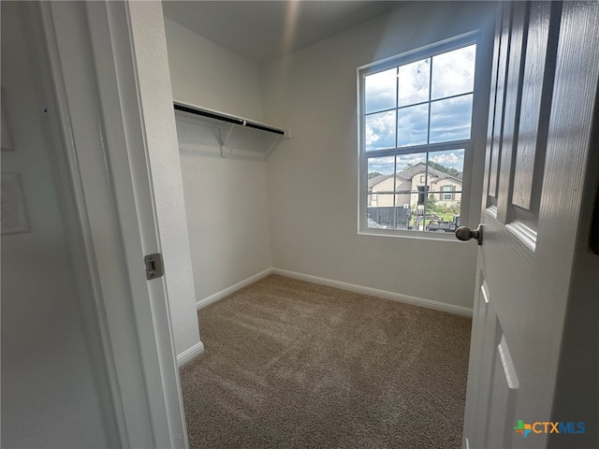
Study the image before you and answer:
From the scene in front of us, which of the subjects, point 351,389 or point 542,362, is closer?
point 542,362

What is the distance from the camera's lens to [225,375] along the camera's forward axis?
1.57 m

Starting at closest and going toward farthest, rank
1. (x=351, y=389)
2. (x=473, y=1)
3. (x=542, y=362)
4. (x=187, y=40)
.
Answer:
(x=542, y=362) → (x=351, y=389) → (x=473, y=1) → (x=187, y=40)

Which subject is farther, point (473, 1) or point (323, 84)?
point (323, 84)

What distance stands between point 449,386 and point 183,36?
343 centimetres

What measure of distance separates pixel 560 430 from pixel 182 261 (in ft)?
5.80

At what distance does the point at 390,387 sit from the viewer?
143cm

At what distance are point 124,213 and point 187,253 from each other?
4.05ft

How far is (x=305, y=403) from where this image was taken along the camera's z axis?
4.42 feet

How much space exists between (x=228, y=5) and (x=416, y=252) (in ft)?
8.85

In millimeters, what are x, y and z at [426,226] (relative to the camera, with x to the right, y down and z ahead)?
(1217, 22, 2301)

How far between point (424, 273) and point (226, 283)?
210 cm

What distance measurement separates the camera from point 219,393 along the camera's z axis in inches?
56.5

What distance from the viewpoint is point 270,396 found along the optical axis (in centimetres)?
140

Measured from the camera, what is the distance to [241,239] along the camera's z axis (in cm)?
292

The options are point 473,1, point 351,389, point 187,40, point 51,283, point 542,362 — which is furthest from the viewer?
point 187,40

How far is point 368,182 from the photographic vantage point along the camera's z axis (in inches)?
100

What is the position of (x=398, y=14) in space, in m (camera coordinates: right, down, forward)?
(0.85, -1.81, 2.07)

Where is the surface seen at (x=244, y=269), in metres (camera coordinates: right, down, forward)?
(-0.68, 0.57, 2.99)

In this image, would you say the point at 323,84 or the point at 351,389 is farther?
the point at 323,84

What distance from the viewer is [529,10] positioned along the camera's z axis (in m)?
0.45

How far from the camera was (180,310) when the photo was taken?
165 cm

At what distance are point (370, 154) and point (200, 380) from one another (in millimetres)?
2384
